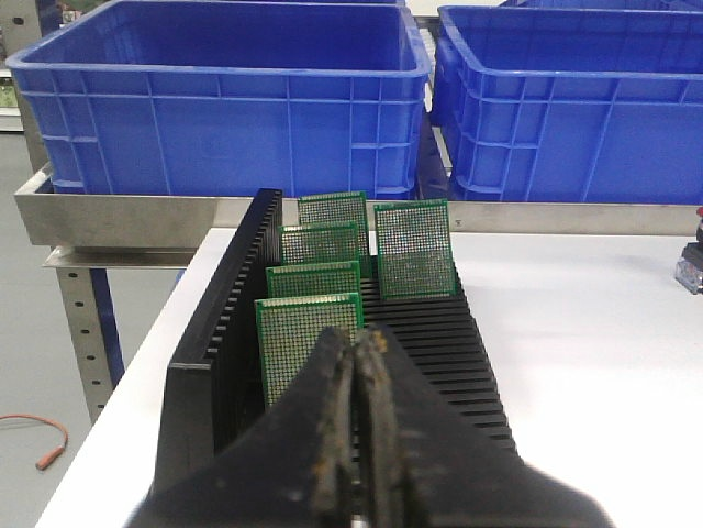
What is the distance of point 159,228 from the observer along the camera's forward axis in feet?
1.95

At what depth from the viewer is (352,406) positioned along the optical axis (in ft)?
0.33

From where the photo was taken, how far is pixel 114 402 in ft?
1.20

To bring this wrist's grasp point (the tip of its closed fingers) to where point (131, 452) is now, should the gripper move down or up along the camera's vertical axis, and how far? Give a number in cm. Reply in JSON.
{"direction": "down", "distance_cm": 9.4}

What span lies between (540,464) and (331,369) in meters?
0.29

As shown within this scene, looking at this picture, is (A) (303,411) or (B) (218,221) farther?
(B) (218,221)

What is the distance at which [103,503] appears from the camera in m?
0.30

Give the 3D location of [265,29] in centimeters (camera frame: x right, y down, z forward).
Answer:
(-12.3, -30.0, 77.1)

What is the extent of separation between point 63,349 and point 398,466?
157.7 cm

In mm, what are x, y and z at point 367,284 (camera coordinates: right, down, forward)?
(12, 35, 442)

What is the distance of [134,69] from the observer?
1.667 ft

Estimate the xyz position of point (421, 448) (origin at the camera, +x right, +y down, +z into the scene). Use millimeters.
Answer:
(9, 26, 68)

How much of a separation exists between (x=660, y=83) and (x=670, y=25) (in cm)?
32.2

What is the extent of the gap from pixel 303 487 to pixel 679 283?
559mm

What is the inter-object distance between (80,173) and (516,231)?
1.543ft

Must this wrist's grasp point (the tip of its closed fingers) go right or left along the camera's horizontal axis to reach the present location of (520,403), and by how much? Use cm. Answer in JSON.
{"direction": "right", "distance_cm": 11.7}

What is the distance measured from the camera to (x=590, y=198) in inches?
23.52

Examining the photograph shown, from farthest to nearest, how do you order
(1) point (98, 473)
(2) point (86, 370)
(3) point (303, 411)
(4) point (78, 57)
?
(2) point (86, 370) > (4) point (78, 57) > (1) point (98, 473) > (3) point (303, 411)

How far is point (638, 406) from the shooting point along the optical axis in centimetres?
37.8

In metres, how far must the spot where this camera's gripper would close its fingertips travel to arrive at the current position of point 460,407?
0.22

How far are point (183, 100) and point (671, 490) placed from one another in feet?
1.62

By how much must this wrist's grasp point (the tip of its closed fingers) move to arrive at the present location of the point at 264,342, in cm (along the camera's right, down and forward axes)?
(-5.1, 2.5, 19.7)

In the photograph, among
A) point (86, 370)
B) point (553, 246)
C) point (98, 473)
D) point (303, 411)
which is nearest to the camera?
point (303, 411)

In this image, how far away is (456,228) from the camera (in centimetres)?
60.4

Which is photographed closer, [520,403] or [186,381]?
[186,381]

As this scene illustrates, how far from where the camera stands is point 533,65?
795 millimetres

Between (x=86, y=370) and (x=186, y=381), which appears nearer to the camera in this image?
(x=186, y=381)
